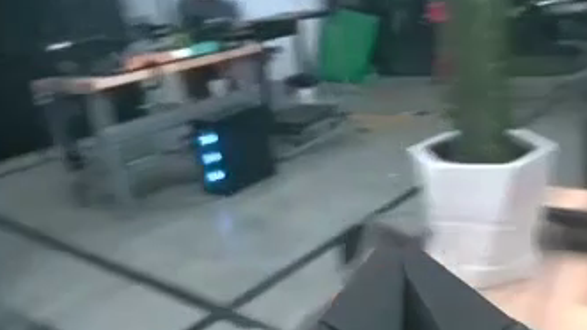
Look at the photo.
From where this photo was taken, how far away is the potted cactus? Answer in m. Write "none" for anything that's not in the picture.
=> 0.58 m.
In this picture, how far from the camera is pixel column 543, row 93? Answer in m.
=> 4.70 m.
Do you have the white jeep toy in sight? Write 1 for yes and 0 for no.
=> 0
